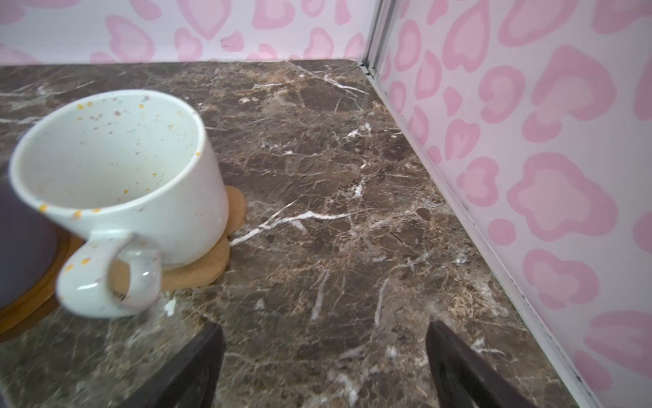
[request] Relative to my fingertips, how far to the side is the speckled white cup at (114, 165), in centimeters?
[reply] left by 15.5
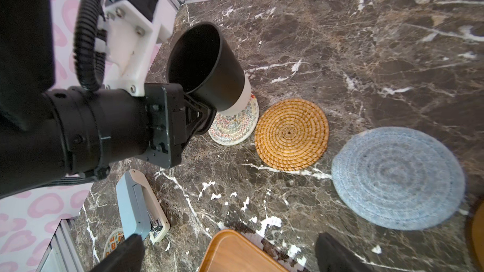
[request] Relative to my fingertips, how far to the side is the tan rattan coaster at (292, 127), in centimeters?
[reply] right by 9.8
